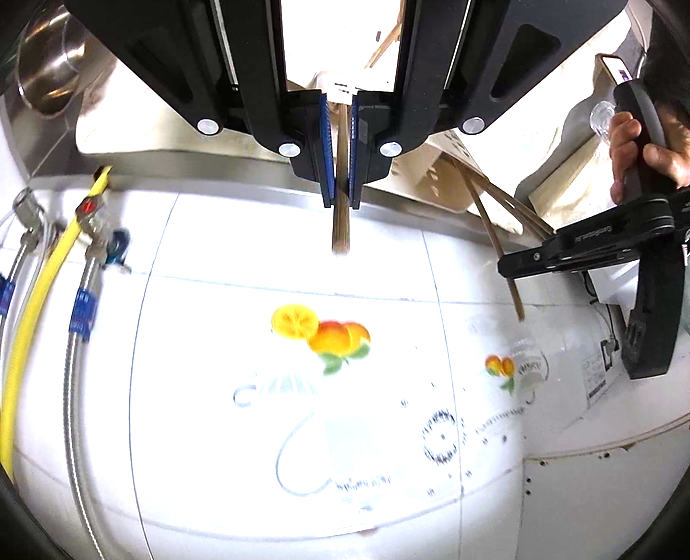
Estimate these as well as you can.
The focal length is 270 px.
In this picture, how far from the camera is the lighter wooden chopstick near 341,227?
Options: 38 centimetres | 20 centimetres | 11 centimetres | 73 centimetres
11 centimetres
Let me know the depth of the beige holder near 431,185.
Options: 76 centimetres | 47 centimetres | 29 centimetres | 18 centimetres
29 centimetres
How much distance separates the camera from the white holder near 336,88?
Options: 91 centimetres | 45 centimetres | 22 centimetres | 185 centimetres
22 centimetres
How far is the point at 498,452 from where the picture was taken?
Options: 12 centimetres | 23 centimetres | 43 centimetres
23 centimetres
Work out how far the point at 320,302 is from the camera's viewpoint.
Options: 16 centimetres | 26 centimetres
26 centimetres
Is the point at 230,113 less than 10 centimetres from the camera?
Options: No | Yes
Yes
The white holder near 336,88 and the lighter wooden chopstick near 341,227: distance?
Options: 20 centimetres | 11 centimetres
20 centimetres
